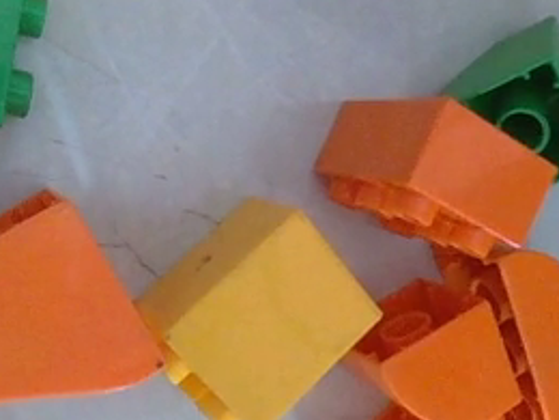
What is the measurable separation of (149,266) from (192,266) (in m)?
0.013

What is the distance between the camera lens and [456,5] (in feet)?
0.717

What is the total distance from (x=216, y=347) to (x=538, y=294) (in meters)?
0.080

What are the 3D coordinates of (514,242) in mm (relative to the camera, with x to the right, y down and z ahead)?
(50, 7, 176)

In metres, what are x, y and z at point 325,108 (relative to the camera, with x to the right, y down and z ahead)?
(0.012, -0.024, 0.208)

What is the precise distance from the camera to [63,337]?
159mm

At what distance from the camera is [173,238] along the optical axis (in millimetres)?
198

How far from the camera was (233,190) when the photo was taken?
0.202 meters

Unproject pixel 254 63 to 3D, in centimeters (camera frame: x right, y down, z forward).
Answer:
(-0.5, -3.4, 20.1)

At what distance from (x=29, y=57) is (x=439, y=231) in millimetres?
95

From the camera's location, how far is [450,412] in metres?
0.192

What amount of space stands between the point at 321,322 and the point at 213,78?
0.062 meters

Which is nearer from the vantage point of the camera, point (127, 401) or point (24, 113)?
point (24, 113)

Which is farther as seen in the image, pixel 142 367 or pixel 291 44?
pixel 291 44

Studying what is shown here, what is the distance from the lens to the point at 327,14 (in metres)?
0.206

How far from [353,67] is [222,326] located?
7.6cm

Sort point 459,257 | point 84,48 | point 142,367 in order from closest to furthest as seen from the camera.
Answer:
1. point 142,367
2. point 84,48
3. point 459,257

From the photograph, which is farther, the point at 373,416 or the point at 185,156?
the point at 373,416

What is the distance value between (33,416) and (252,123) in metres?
0.083

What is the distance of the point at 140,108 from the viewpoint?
19.2 cm

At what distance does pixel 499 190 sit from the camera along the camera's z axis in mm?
173

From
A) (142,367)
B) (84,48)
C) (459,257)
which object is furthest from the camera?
(459,257)

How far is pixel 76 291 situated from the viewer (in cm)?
15.9
